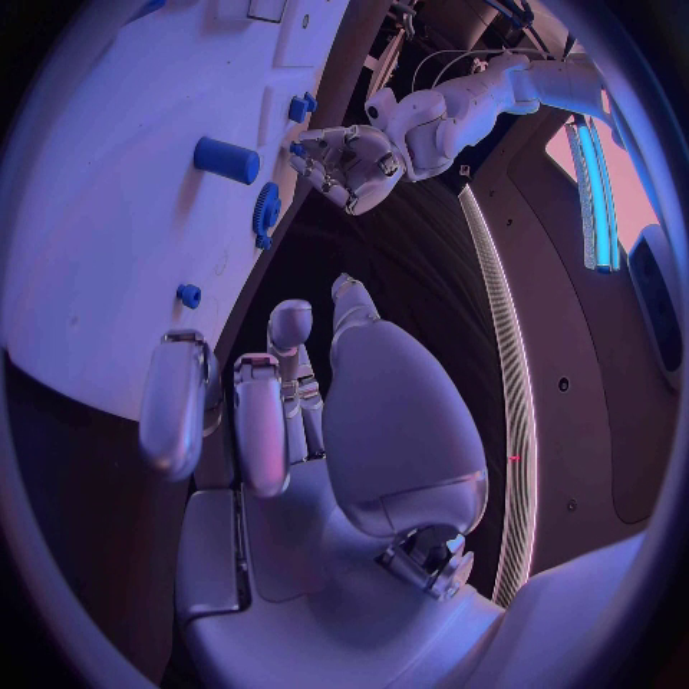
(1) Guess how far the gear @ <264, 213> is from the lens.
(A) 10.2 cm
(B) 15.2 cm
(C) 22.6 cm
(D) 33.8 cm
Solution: C
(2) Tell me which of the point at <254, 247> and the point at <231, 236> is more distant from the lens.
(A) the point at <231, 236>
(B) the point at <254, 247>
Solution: B
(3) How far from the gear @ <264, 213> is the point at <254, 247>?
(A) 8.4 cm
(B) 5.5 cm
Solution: B
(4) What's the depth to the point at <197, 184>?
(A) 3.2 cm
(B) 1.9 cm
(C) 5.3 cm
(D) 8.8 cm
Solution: D
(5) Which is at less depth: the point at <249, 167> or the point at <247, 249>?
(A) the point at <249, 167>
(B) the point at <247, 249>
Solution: A
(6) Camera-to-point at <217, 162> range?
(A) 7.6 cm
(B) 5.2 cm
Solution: A
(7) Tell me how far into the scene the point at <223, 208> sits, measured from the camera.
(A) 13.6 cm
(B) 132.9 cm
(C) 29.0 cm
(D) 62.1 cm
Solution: A
